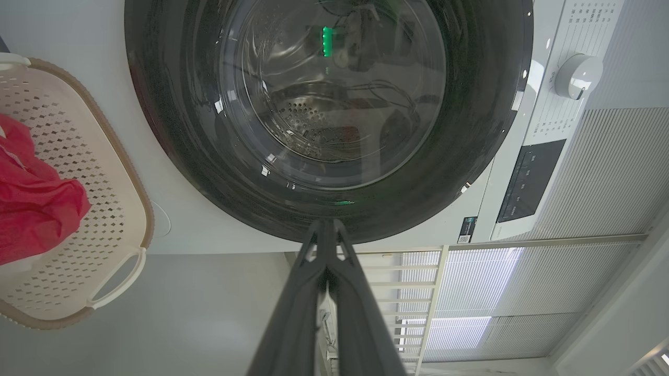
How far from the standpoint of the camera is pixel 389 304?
6.344 feet

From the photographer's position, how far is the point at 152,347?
62.0 centimetres

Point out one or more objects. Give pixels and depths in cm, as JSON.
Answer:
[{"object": "control panel", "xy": [528, 180], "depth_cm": 42.6}, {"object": "basket", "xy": [131, 198], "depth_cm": 42.1}, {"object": "door", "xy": [459, 130], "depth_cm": 34.7}]

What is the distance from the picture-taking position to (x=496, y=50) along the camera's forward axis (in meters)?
0.283

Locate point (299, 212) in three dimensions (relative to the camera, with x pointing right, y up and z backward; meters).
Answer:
(-0.064, -0.025, -0.454)

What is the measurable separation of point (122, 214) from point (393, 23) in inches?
20.65

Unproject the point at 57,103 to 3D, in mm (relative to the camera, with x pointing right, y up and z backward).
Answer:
(-378, 129, -321)

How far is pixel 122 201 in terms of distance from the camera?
0.420m

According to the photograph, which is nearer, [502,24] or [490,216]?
[502,24]

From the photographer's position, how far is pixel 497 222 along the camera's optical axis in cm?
47.4

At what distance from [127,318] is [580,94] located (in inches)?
36.55

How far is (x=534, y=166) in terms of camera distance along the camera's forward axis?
41.1 centimetres

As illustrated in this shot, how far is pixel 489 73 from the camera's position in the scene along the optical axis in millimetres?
296

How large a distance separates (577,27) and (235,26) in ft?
1.458

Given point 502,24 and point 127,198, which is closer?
point 502,24

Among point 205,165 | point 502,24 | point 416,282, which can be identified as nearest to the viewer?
point 502,24

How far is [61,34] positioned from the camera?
0.343 meters

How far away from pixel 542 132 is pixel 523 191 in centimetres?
11.0
